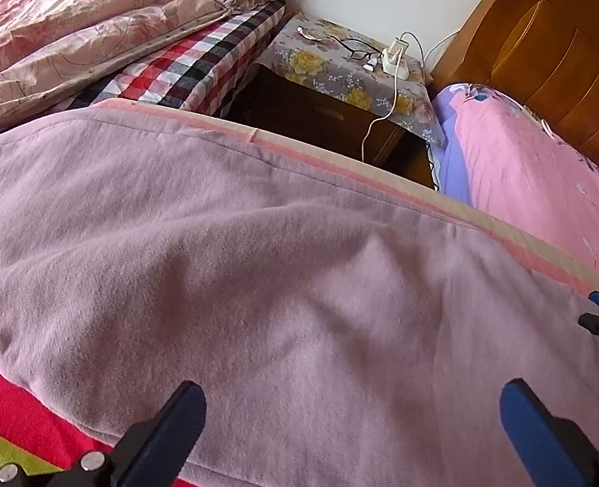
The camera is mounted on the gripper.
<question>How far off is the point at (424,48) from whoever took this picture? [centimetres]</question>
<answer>113.6cm</answer>
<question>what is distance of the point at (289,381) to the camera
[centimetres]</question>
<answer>16.1cm</answer>
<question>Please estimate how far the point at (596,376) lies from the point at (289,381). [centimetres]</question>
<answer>27.6cm</answer>
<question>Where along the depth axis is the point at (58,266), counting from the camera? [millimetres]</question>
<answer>144mm</answer>
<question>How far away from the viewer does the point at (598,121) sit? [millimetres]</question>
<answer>975mm</answer>
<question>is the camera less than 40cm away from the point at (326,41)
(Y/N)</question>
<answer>N</answer>
